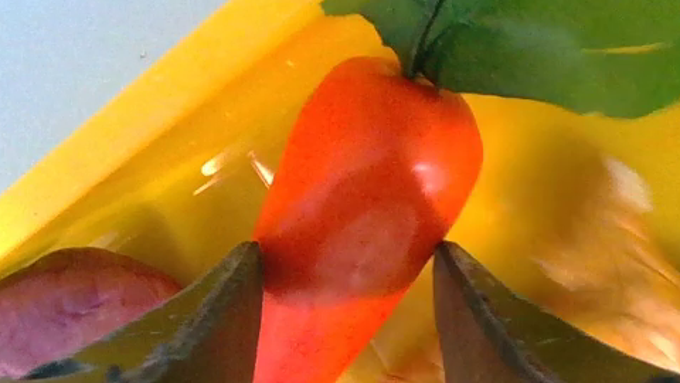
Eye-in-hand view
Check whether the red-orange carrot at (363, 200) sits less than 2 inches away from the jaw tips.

Yep

